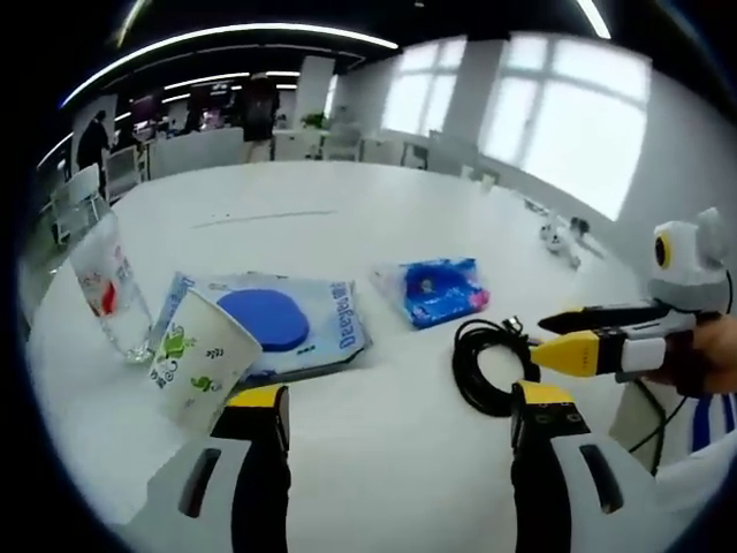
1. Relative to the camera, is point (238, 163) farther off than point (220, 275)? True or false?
True
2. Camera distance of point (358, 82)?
4.08 meters
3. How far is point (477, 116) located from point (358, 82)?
3.65 meters
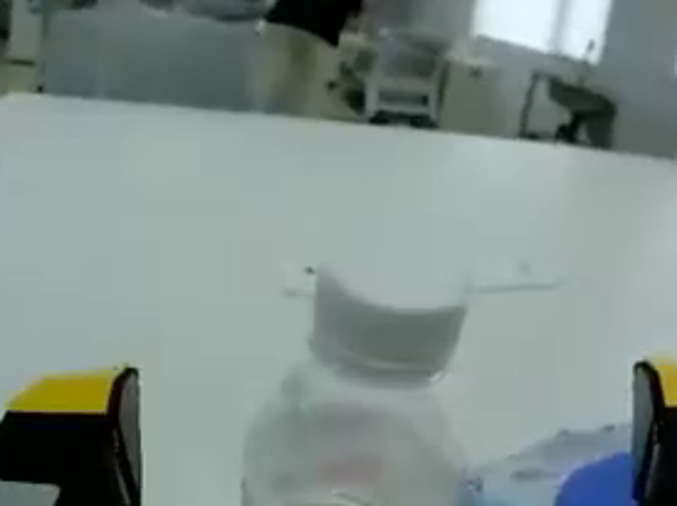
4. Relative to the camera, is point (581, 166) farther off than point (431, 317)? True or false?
True
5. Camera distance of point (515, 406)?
0.33 meters
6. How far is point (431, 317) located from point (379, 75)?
3.11 meters
